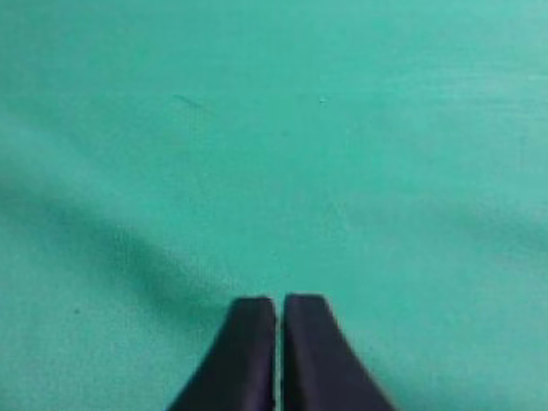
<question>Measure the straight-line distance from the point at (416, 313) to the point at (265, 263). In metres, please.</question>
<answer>Around 0.055 m.</answer>
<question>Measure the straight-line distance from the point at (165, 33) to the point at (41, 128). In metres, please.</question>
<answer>Around 0.081 m.</answer>
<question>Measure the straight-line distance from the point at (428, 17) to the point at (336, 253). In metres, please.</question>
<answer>Around 0.154 m.</answer>
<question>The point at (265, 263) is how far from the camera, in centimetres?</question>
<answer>28.7 cm from the camera.</answer>
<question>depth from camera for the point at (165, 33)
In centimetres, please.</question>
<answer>Estimated at 37.7 cm.</answer>
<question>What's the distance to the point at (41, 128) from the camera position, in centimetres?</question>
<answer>It's roughly 33.2 cm from the lens.</answer>
